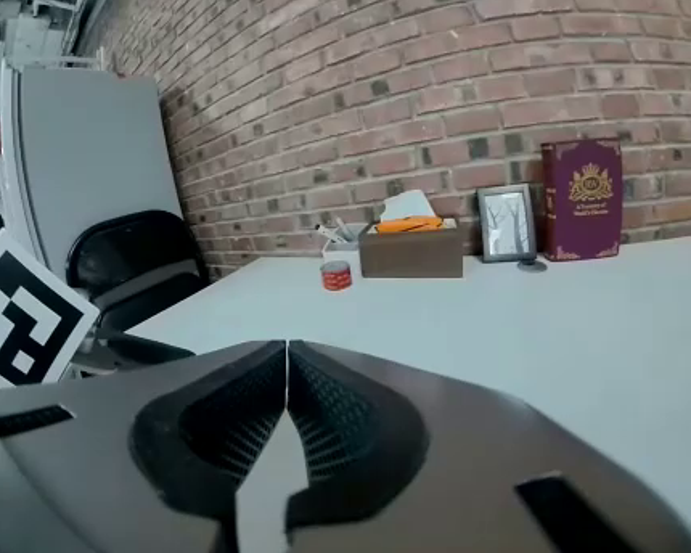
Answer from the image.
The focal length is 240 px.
how far away is point (355, 230) from the camera in this shot
Reply in plain English. Answer: It's about 24.8 inches away.
how far away is point (452, 339) from the camera in this shot
Reply in plain English. Answer: It's about 13.2 inches away.
how far away is point (325, 375) from the camera in this shot
Reply in plain English. Answer: It's about 3.4 inches away.
